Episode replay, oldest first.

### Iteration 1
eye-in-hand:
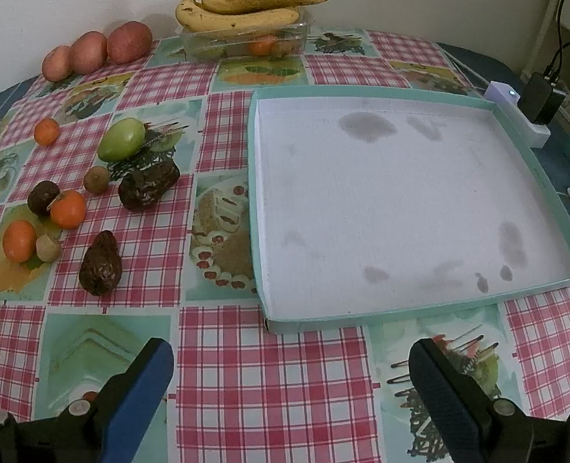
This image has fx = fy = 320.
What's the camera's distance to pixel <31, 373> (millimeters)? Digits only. 168

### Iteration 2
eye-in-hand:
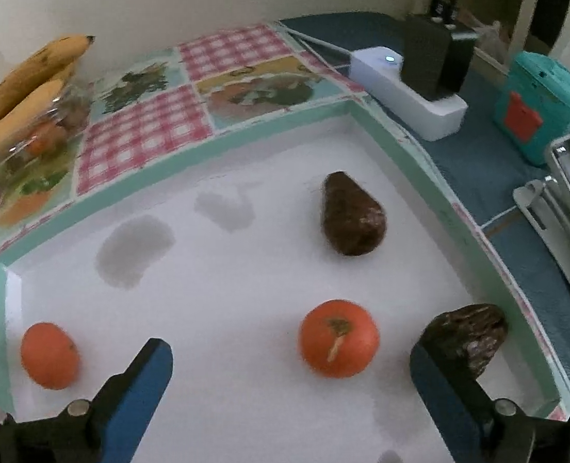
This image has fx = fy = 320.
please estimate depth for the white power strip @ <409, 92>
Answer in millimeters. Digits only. 228

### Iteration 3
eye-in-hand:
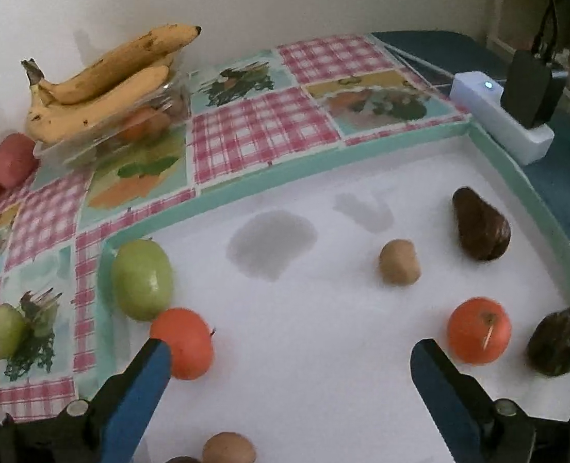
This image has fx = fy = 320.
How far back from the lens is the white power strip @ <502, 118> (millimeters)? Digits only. 227
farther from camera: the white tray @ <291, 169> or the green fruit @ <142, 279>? white tray
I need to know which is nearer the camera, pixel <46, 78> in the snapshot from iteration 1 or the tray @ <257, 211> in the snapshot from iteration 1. tray @ <257, 211> in the snapshot from iteration 1

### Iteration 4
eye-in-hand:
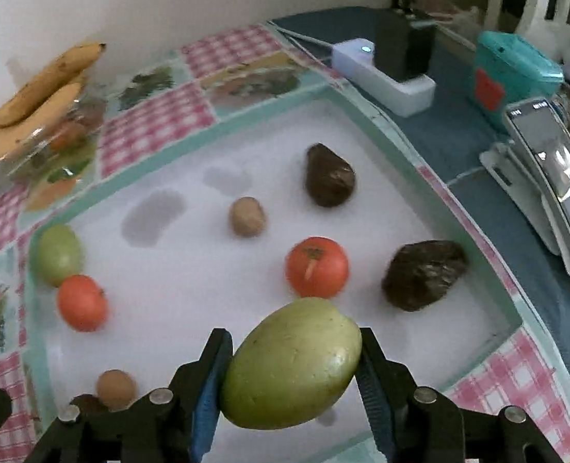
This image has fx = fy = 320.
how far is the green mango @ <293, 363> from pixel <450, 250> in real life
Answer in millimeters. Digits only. 130
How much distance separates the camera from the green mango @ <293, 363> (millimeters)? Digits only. 86

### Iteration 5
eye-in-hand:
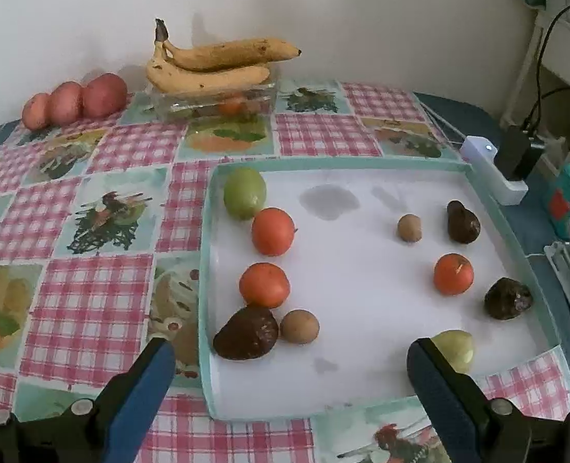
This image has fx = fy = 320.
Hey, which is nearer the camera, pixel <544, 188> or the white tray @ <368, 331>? white tray @ <368, 331>
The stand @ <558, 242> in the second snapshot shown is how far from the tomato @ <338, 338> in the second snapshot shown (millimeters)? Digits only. 194
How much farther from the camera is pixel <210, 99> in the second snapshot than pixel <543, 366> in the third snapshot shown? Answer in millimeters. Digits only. 152

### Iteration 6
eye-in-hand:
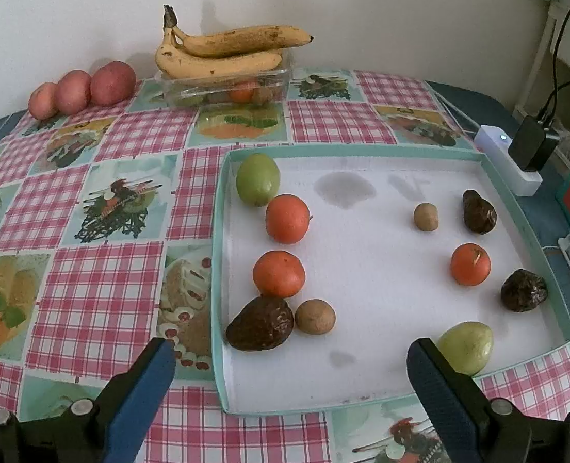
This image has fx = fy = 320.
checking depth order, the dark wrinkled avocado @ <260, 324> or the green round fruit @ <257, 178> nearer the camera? dark wrinkled avocado
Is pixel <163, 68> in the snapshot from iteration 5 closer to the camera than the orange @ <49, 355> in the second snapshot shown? No.
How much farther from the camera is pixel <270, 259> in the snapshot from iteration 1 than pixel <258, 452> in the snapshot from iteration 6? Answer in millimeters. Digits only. 61
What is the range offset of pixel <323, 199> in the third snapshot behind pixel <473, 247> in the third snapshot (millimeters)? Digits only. 55
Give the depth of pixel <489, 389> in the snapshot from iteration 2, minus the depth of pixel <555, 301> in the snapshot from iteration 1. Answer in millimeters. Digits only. -73
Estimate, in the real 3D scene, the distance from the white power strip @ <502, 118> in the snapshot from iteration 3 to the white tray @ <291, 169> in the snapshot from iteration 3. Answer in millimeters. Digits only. 206
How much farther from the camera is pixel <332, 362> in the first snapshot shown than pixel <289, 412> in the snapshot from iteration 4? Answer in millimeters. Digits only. 102
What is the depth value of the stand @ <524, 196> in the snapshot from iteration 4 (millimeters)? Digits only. 208
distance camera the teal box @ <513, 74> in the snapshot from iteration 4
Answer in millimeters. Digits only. 202
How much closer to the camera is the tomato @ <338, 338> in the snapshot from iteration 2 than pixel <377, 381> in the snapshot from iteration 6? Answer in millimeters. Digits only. 70
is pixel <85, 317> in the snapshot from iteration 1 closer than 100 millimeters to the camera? No.
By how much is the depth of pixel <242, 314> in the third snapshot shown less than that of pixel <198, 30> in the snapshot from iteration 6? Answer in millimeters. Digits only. 266
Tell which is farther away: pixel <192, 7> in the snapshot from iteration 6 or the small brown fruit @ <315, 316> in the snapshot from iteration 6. pixel <192, 7> in the snapshot from iteration 6
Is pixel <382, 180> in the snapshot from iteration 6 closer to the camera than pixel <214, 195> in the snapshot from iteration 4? No.
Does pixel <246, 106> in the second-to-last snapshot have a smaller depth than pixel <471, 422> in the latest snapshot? No.
